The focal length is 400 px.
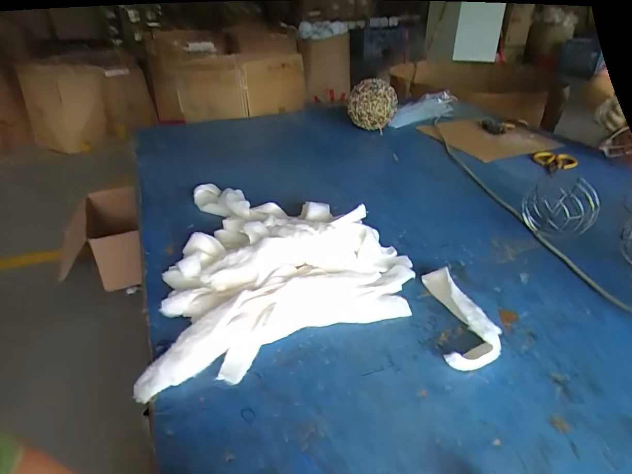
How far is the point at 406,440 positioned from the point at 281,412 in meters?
0.14

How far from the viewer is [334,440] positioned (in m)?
0.41

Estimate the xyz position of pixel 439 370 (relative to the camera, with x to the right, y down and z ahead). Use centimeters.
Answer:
(15.3, 16.6, 49.9)

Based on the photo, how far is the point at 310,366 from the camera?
0.50 m

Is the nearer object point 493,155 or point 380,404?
point 380,404

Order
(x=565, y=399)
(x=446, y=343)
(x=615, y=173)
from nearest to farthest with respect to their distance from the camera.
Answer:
(x=565, y=399) → (x=446, y=343) → (x=615, y=173)

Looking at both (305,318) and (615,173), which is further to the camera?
(615,173)

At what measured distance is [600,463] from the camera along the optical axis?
0.40m

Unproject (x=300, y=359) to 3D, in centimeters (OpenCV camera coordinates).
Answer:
(-1.9, 15.4, 50.8)

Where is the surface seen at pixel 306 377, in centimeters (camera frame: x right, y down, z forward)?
(-1.1, 16.8, 48.3)

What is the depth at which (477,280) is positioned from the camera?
26.63 inches

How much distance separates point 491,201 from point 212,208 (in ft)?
2.24

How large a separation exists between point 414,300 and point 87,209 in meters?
2.13

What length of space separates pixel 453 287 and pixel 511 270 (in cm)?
17.0

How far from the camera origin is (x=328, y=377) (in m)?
0.48

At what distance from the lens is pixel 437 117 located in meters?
1.62

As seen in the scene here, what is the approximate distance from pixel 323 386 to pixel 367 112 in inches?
44.22

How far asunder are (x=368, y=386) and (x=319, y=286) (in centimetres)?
15.7

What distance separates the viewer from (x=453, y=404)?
457mm

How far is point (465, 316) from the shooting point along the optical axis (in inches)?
20.98

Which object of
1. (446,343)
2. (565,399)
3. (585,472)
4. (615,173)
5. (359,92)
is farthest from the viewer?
(359,92)

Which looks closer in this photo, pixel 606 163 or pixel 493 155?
pixel 606 163

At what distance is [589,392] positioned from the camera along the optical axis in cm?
47.1
